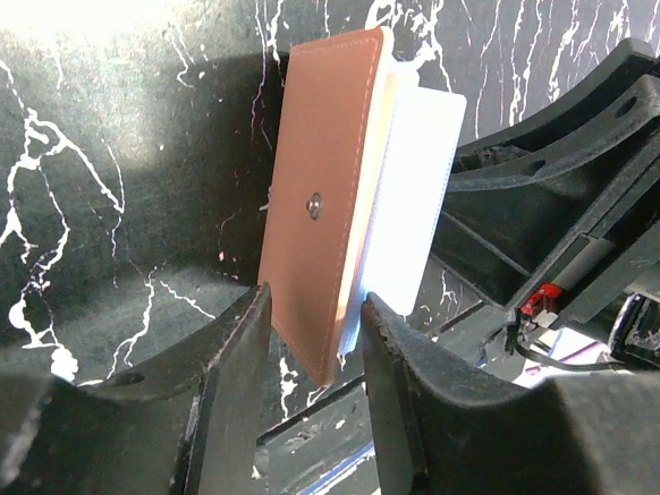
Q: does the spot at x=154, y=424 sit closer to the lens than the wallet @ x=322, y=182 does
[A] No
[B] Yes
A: B
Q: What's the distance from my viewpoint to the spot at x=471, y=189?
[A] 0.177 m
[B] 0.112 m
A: A
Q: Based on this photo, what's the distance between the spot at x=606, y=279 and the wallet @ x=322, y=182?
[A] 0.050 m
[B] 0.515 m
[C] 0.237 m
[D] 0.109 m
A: D
